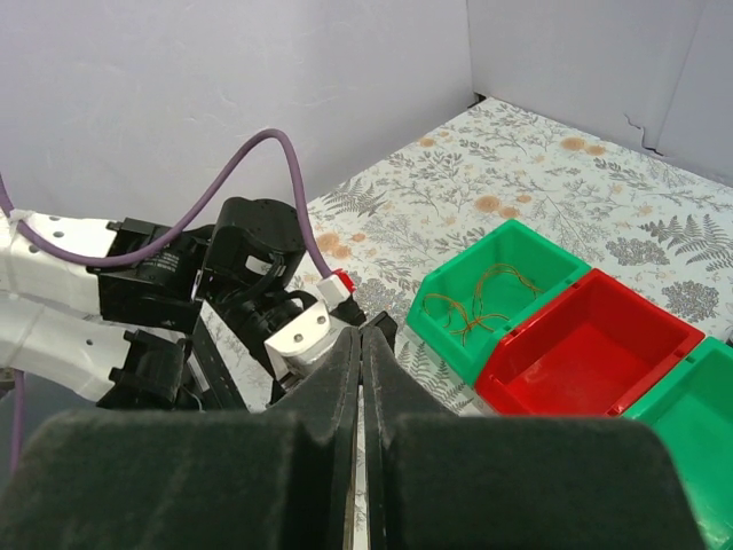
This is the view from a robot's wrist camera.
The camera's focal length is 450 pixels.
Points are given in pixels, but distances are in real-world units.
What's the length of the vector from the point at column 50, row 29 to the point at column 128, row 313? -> around 42.7 centimeters
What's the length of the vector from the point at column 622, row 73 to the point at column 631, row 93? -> around 3.3 centimeters
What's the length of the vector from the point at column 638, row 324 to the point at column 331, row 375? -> around 46.0 centimeters
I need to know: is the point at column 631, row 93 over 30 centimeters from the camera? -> yep
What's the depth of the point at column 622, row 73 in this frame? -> around 67.8 centimeters
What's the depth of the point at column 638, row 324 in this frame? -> around 45.9 centimeters
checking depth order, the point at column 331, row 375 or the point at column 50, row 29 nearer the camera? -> the point at column 331, row 375
